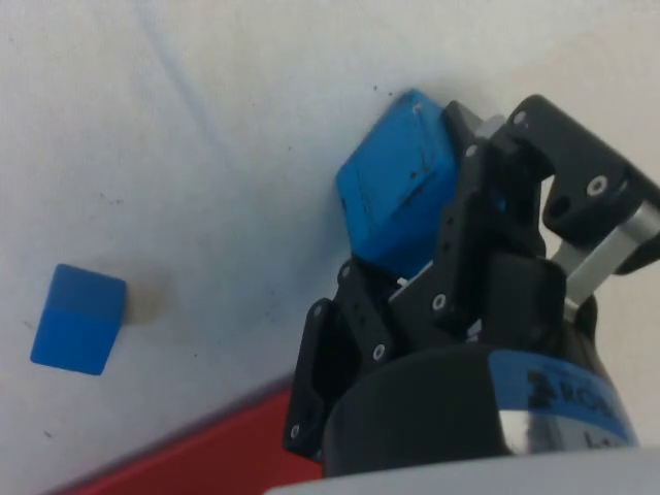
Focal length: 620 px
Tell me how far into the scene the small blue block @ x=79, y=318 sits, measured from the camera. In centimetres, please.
24.0
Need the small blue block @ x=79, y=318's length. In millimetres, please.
40
